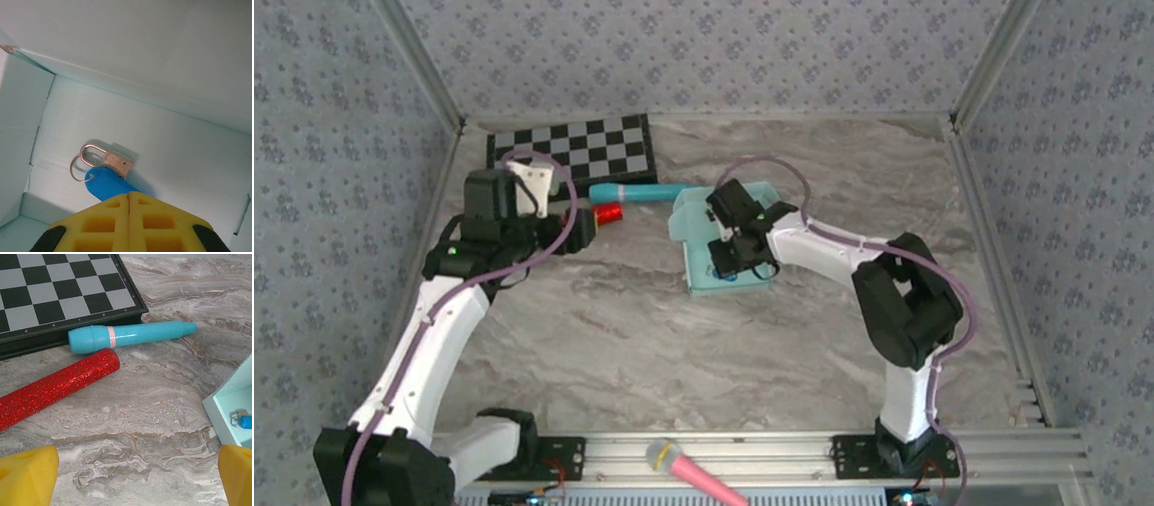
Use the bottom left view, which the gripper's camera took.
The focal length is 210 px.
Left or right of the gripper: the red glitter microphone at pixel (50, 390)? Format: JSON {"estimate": "left"}
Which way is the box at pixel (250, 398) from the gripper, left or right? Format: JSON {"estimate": "right"}
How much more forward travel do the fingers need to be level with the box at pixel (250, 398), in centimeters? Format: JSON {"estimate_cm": 25.8}
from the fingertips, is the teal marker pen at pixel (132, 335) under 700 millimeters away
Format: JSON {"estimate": true}
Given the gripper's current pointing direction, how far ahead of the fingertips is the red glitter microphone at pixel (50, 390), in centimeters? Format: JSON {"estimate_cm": 17.0}
